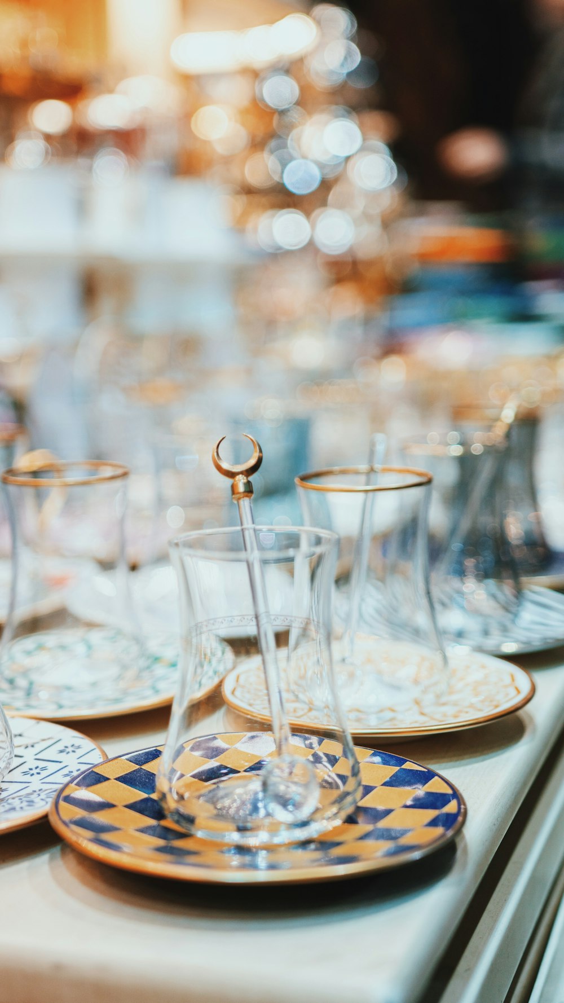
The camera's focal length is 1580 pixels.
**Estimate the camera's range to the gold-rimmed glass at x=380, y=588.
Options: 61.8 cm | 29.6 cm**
61.8 cm

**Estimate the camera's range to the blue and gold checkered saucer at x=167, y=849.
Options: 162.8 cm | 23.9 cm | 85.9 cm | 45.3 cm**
45.3 cm

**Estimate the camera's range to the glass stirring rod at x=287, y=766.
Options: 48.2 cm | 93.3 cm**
48.2 cm

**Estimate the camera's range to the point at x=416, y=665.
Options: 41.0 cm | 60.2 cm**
60.2 cm

